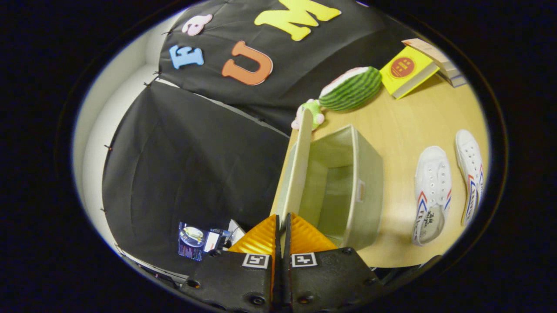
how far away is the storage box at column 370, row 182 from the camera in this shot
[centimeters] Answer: About 23.4 cm
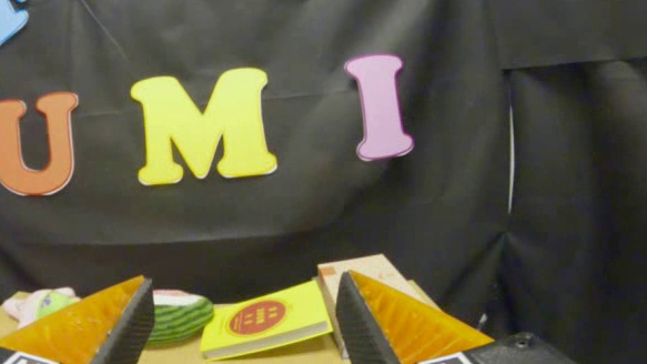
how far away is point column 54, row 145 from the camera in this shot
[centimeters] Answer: About 83.5 cm
